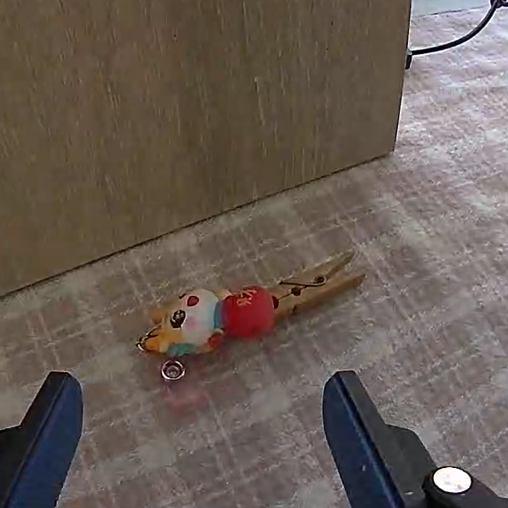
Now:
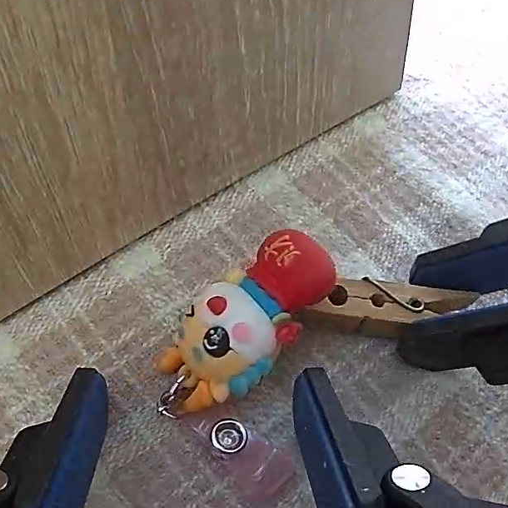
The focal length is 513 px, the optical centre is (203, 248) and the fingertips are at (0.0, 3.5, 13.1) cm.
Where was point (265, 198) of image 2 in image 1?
[270, 215]
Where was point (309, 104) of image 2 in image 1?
[312, 155]
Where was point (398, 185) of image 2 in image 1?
[370, 219]
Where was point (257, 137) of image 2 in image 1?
[272, 173]
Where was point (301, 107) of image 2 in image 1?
[305, 156]
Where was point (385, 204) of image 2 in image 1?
[357, 230]
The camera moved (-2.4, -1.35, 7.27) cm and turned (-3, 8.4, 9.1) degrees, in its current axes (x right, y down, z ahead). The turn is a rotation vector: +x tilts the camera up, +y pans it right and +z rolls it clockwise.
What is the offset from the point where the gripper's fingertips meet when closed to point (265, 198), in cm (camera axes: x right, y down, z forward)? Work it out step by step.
Same point in image 1: (270, 215)
Lens distortion: small
With the camera's turn undone = (270, 215) rotated by (3, -8.4, -9.1) degrees = (187, 184)
Shift in x = 187 - 265 = -78 px
Pixels from centre = 187 - 203 = -16 px
Depth = (focal length × move right - pixels from centre × move ahead) / shift = (513 × (-2.4) - (-16) × 7.27) / (-78) = (-1231.2 - (-116.32)) / (-78) = -1114.88 / (-78) = 14.3 cm
Right of the camera = (x - centre x) × depth / focal length = (265 - 203) × 14.3 / 513 = 1.7 cm
Down from the camera = (y - centre y) × depth / focal length = (198 - 248) × 14.3 / 513 = -1.4 cm
From the fingertips = (right, down, depth) - fingertips = (1.7, -1.4, 14.3) - (0.0, 3.5, 13.1) = (1.7, -4.9, 1.2) cm
Between the fingers? no
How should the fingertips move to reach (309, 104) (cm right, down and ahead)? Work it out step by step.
Same point in image 1: (312, 155)
Lens distortion: small
With the camera's turn undone = (312, 155) rotated by (3, -8.4, -9.1) degrees = (218, 119)
Shift in x = 218 - 309 = -91 px
Pixels from centre = 218 - 203 = 15 px
Depth = (focal length × move right - pixels from centre × move ahead) / shift = (513 × (-2.4) - 15 × 7.27) / (-91) = (-1231.2 - 109.05) / (-91) = -1340.25 / (-91) = 14.7 cm
Right of the camera ≈ 3.2 cm
Down from the camera ≈ -4.3 cm
From the fingertips = (right, down, depth) - fingertips = (3.2, -4.3, 14.7) - (0.0, 3.5, 13.1) = (3.2, -7.8, 1.6) cm
Between the fingers? no
